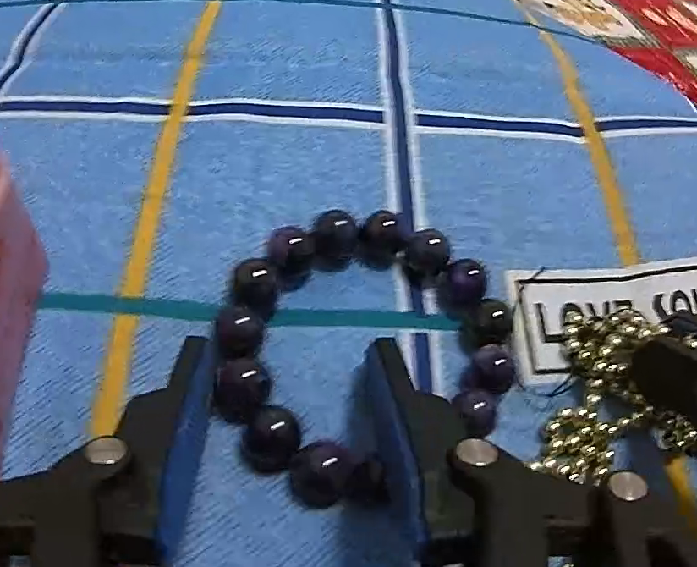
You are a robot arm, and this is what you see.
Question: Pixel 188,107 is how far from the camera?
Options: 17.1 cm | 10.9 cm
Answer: 17.1 cm

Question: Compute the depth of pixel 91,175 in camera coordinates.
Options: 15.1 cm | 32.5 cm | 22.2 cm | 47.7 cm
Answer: 15.1 cm

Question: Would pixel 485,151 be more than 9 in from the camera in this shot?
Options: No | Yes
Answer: No

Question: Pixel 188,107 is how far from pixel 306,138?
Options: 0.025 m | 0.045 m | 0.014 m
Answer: 0.045 m

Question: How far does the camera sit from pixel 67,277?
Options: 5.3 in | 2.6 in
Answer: 5.3 in

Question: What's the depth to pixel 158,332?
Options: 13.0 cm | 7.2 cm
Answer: 13.0 cm

